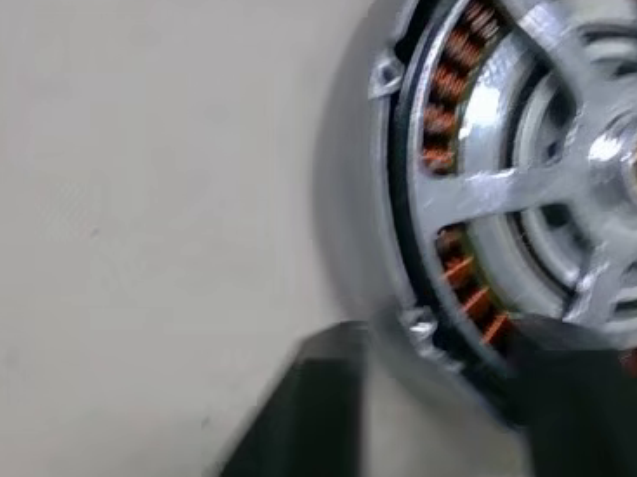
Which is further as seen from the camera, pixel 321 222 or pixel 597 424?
pixel 321 222

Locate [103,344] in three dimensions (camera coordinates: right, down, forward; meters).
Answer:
(-0.034, 0.017, 0.110)

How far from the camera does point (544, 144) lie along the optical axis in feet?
0.355

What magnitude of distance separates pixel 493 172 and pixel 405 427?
0.045m

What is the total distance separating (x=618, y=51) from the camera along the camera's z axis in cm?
11.0

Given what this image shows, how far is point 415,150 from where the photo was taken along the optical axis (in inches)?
3.92

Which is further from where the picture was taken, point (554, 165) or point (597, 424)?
point (554, 165)

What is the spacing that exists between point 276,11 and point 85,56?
3.2 cm

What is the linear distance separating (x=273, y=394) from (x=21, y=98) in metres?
0.062

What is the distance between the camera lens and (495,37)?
106mm

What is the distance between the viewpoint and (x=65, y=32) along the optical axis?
4.26 inches

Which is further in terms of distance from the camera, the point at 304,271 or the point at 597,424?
the point at 304,271

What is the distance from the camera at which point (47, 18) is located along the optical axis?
0.107m

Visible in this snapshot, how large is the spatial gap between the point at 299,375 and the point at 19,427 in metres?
0.052

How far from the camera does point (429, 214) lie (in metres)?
0.100

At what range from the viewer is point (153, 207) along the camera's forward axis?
0.112m

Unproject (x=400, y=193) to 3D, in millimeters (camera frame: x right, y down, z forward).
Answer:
(12, -6, 101)

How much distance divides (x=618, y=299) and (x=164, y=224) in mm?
76

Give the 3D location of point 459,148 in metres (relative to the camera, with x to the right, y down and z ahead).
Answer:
(0.022, -0.014, 0.104)

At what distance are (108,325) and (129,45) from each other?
0.044m

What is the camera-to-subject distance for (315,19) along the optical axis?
12.0 cm
